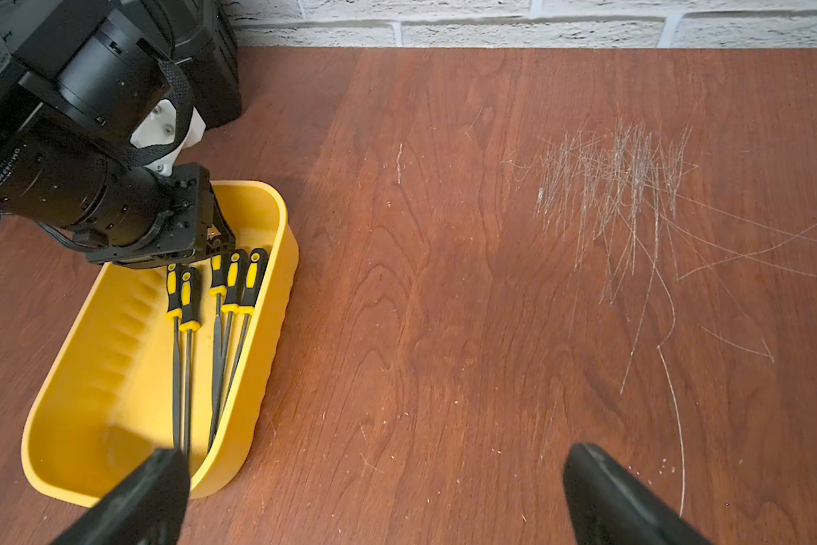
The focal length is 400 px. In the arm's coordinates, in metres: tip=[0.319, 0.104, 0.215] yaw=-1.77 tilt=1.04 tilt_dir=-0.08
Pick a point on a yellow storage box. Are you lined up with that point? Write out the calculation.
Yellow storage box: pixel (74, 417)
Where the gripper would land if lowered vertically: (441, 502)
Gap right in the image ≈ -0.286 m
Gap up in the image ≈ 0.052 m
Image right, in the arm's axes = (cos(yaw), sin(yaw)) = (cos(-1.77), sin(-1.77)) = (-0.198, -0.980)
Image up, in the arm's axes = (-sin(yaw), cos(yaw)) = (0.980, -0.198)
Move = gap right × image right + gap up × image up = -0.286 × (-0.198, -0.980) + 0.052 × (0.980, -0.198) = (0.108, 0.270) m
New position = tip + move = (0.319, 0.104) + (0.108, 0.270) = (0.427, 0.374) m
Length of the move = √(0.108² + 0.270²) = 0.291 m
Lined up (within 0.02 m)? 0.291 ≥ 0.02, so no
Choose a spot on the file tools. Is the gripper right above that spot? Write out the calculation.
File tools: pixel (189, 302)
Where the gripper would land if lowered vertically: (441, 502)
Gap right in the image ≈ -0.221 m
Gap up in the image ≈ 0.147 m
Image right, in the arm's axes = (cos(yaw), sin(yaw)) = (cos(-1.77), sin(-1.77)) = (-0.198, -0.980)
Image up, in the arm's axes = (-sin(yaw), cos(yaw)) = (0.980, -0.198)
Move = gap right × image right + gap up × image up = -0.221 × (-0.198, -0.980) + 0.147 × (0.980, -0.198) = (0.188, 0.187) m
New position = tip + move = (0.319, 0.104) + (0.188, 0.187) = (0.507, 0.291) m
Length of the move = √(0.188² + 0.187²) = 0.265 m
Lined up (within 0.02 m)? 0.265 ≥ 0.02, so no
